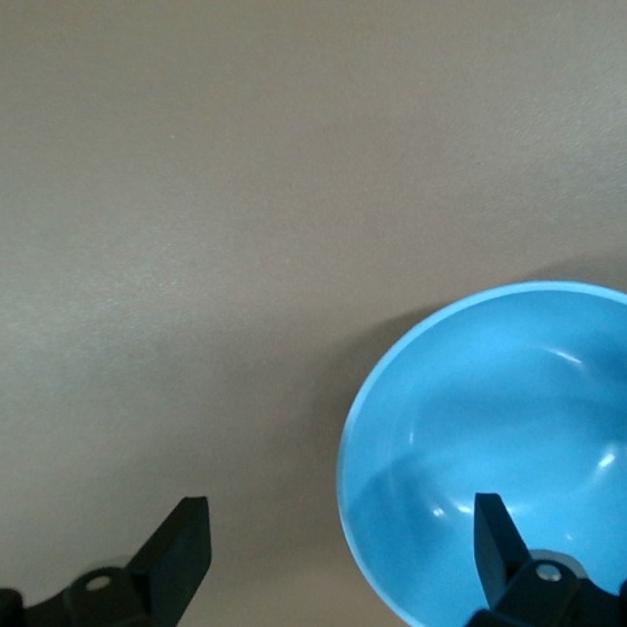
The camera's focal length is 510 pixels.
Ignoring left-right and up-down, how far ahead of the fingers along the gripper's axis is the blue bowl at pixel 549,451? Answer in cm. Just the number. 3.5
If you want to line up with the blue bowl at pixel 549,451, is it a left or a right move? right
